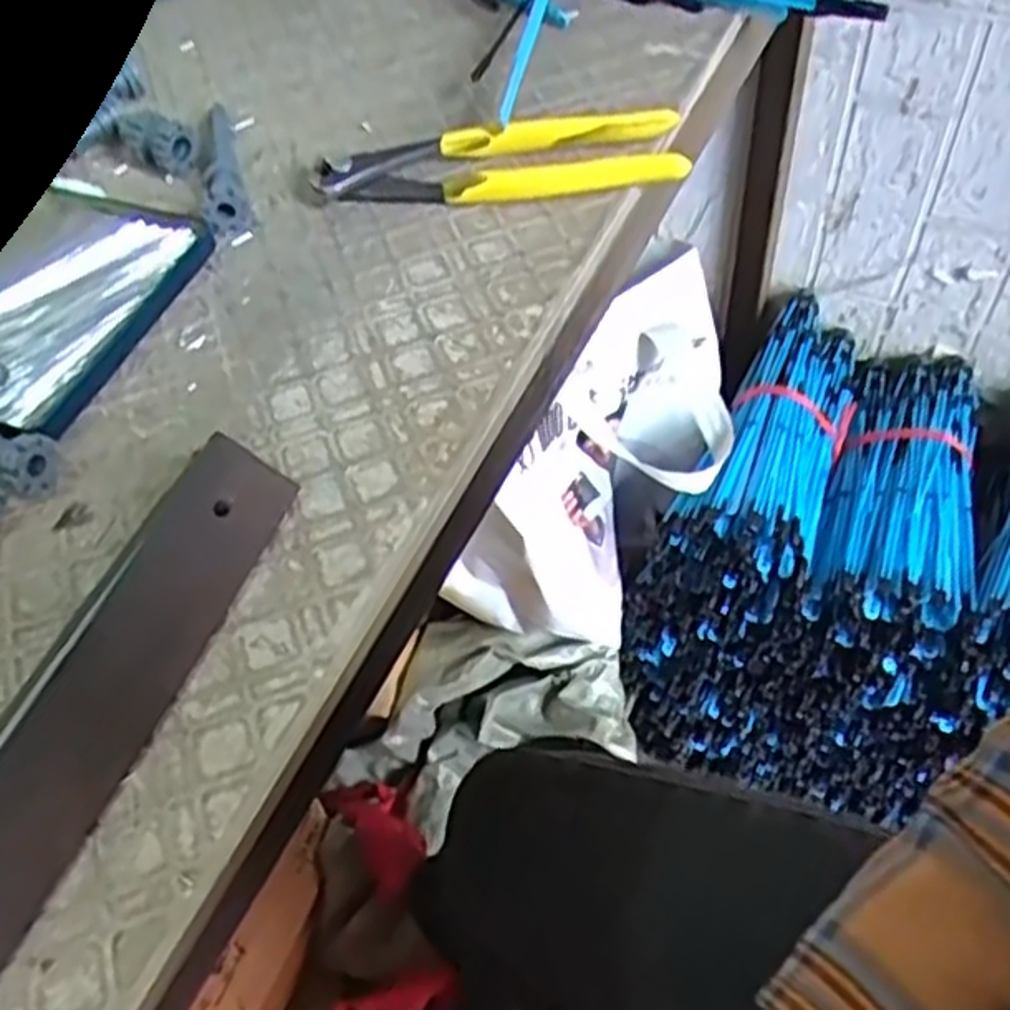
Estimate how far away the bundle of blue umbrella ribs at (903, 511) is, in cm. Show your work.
Opposite edges: (930, 359), (884, 621)
Real span across the line of sight ~ 22.2 cm
Span in pixels = sqrt((930 - 884)**2 + (621 - 359)**2) = 266 px
Focal length ~ 980 px
Distance = focal length * real span / span in pixels = 980 * 22.2 / 266 = 81.8 cm
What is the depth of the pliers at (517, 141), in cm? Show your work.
Opposite edges: (317, 193), (677, 115)
Real span across the line of sight ~ 16.9 cm
Span in pixels = sqrt((677 - 317)**2 + (193 - 115)**2) = 368 px
Distance = focal length * real span / span in pixels = 980 * 16.9 / 368 = 45.0 cm
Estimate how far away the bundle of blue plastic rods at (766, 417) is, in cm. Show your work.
Opposite edges: (813, 297), (673, 547)
Real span across the line of sight ~ 24.4 cm
Span in pixels = sqrt((813 - 673)**2 + (547 - 297)**2) = 287 px
Distance = focal length * real span / span in pixels = 980 * 24.4 / 287 = 83.3 cm
